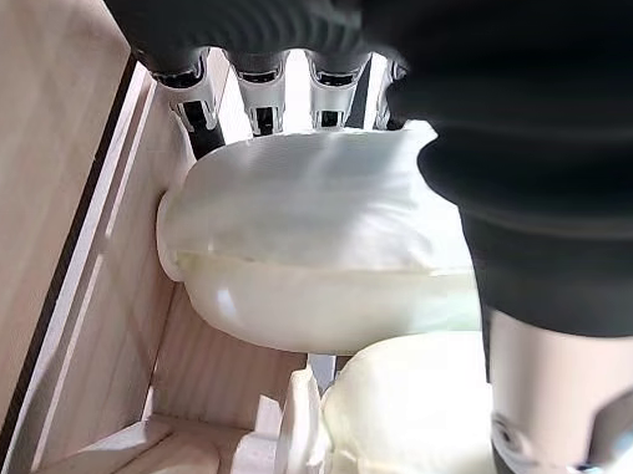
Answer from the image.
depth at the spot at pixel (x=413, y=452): 0.068 meters
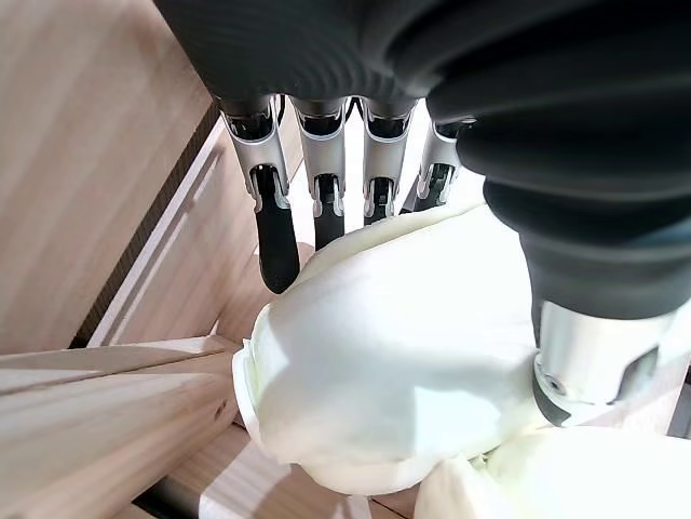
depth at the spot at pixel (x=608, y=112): 0.035 meters
